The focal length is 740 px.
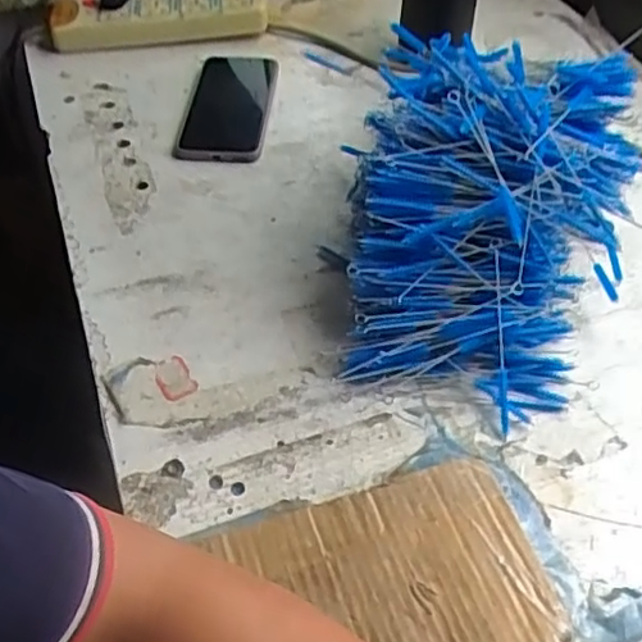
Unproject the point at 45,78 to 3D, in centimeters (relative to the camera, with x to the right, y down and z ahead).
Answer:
(-28.9, -25.4, 77.7)

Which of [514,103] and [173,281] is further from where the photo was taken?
[173,281]

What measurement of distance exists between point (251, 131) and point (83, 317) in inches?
9.55

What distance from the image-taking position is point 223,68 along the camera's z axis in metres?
0.765

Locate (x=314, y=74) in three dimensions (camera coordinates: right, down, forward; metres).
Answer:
(-0.007, -0.253, 0.773)

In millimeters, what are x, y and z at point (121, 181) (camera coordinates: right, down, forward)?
(-179, -125, 662)

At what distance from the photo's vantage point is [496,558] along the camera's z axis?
1.388 ft

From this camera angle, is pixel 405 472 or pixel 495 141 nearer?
pixel 405 472

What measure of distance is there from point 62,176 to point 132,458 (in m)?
0.318

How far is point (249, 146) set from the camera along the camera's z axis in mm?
671

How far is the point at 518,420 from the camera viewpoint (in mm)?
492

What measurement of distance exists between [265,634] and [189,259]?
336 mm

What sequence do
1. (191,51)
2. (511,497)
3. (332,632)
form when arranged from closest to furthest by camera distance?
(332,632) → (511,497) → (191,51)

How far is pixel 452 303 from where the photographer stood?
0.502m

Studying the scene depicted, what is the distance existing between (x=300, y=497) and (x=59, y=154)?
42.2cm

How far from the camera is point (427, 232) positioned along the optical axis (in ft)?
1.624

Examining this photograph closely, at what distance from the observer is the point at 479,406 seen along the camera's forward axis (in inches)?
19.69

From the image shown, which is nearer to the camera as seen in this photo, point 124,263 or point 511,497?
point 511,497

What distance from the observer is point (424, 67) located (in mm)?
565

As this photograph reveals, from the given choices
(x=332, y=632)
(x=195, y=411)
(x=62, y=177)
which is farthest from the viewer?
(x=62, y=177)

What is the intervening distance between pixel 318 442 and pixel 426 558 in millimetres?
101

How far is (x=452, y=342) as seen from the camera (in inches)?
19.77

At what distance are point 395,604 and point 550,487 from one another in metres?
0.126
